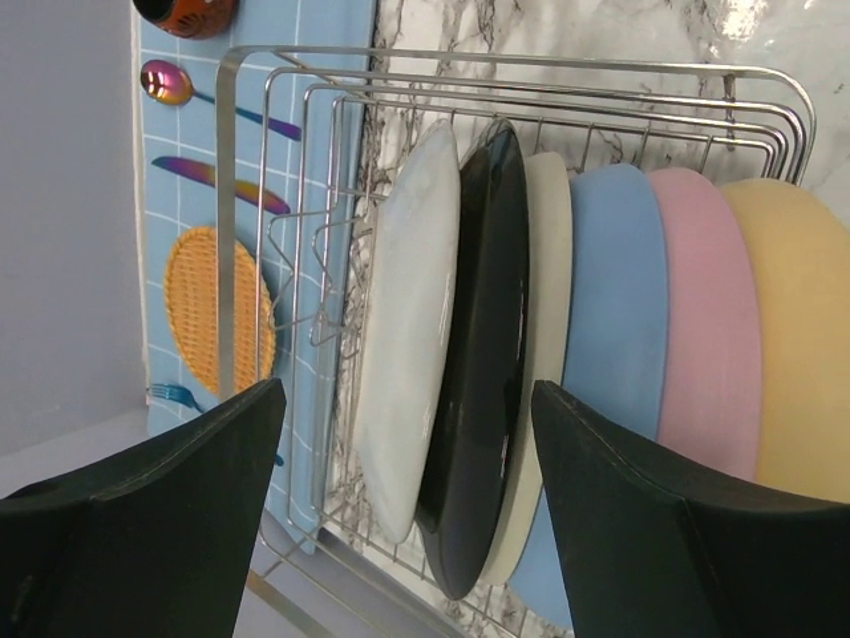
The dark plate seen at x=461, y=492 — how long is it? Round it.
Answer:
close to 19 cm
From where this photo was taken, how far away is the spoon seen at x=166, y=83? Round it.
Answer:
Roughly 49 cm.
